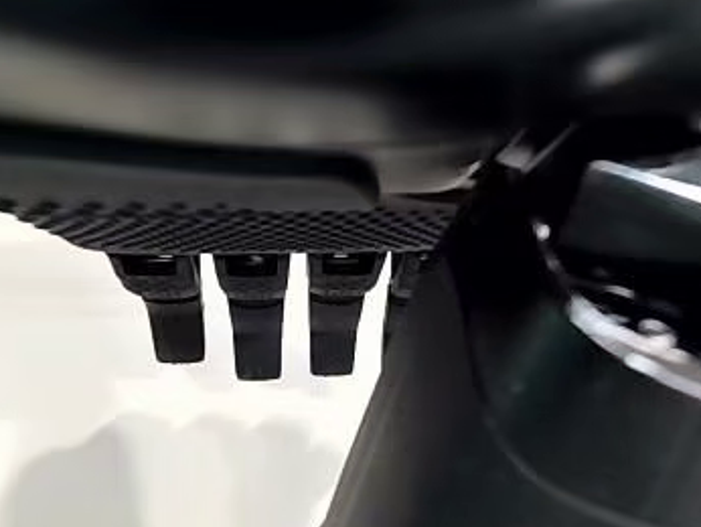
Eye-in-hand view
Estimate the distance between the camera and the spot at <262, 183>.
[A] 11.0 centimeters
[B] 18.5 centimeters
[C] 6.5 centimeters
[C] 6.5 centimeters
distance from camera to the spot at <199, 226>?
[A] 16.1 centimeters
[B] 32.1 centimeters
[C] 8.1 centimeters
[C] 8.1 centimeters
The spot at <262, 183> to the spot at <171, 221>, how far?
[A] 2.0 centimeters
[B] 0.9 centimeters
[A] 2.0 centimeters
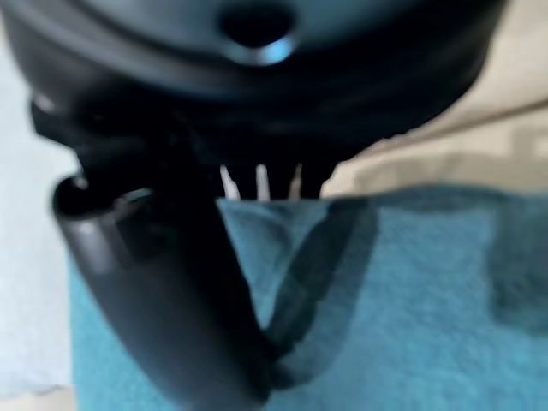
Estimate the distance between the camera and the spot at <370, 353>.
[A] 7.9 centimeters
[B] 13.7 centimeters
[A] 7.9 centimeters
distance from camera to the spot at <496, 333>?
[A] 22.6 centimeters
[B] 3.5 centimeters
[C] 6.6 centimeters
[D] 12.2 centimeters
[C] 6.6 centimeters
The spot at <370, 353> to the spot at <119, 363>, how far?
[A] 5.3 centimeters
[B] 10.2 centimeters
[B] 10.2 centimeters
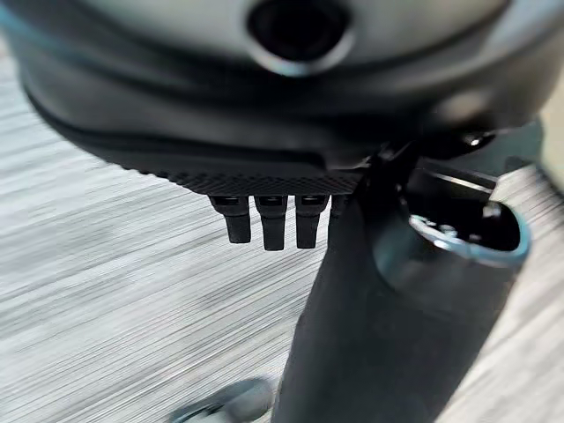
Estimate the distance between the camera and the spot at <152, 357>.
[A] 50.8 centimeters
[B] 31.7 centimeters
[A] 50.8 centimeters
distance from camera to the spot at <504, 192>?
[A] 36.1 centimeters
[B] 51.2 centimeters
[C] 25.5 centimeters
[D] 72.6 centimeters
[D] 72.6 centimeters
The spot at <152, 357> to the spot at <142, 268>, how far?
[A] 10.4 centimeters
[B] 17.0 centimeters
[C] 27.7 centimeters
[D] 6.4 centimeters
[B] 17.0 centimeters
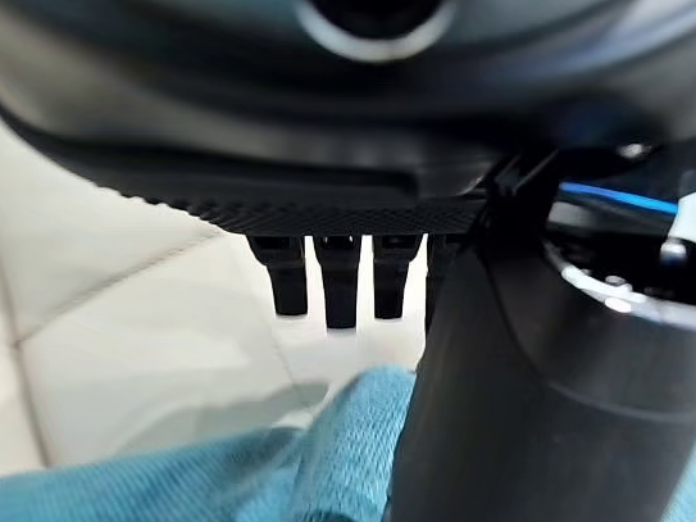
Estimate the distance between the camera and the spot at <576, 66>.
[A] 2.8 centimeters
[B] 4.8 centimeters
[B] 4.8 centimeters
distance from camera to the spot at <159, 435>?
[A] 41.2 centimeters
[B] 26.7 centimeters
[B] 26.7 centimeters
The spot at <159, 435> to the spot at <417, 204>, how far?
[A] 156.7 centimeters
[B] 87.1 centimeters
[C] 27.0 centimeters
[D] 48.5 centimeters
[C] 27.0 centimeters
